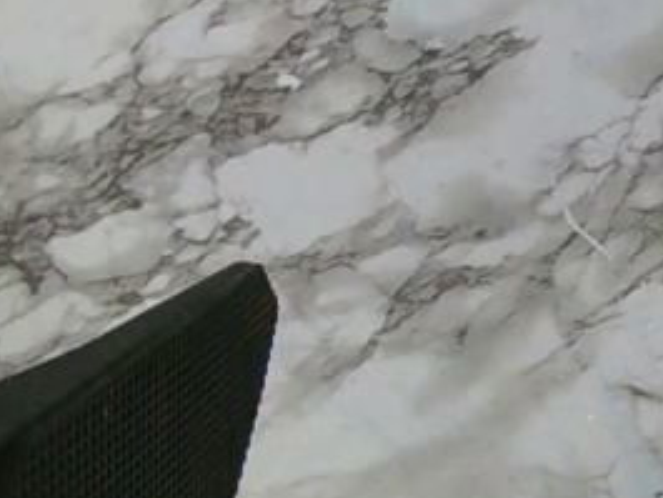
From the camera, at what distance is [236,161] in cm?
40.1

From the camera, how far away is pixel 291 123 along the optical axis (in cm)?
40.2

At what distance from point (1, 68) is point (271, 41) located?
0.095 meters

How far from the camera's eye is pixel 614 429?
1.202 feet

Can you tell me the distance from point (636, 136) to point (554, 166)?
34mm

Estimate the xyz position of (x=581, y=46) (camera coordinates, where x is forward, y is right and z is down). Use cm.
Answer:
(40.0, 9.4, -7.7)

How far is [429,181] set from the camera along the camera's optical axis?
393mm

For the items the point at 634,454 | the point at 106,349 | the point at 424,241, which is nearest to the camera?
the point at 106,349

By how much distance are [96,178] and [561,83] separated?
16.9 centimetres

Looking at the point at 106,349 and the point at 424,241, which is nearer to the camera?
the point at 106,349

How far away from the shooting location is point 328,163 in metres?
0.397

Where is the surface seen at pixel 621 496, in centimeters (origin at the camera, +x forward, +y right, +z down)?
(36.1, 9.7, 8.4)

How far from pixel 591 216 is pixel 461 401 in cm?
8.0

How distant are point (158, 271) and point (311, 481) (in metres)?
0.089

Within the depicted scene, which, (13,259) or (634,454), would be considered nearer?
(634,454)

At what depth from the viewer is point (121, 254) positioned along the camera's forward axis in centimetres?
39.6

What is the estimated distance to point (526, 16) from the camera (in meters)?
0.404

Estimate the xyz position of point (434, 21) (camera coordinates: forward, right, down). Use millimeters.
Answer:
(407, 39, -86)

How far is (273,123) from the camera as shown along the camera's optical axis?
40.3 cm

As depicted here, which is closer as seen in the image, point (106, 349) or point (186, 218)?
point (106, 349)

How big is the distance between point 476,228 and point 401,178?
33 millimetres

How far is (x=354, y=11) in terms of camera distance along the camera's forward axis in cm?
41.1

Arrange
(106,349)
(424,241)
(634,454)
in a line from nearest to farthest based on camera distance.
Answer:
(106,349), (634,454), (424,241)
